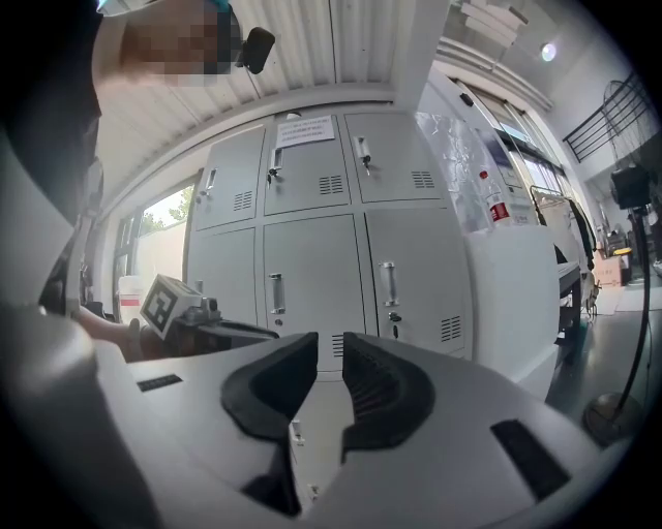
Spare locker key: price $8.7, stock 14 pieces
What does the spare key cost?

$8.7

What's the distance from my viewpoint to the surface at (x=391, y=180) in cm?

43

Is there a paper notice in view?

Yes, there is.

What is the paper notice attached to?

The front of an upper locker.

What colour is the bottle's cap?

The bottle's cap is red.

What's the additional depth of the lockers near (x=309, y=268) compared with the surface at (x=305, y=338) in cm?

31

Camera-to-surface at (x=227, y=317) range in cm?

41

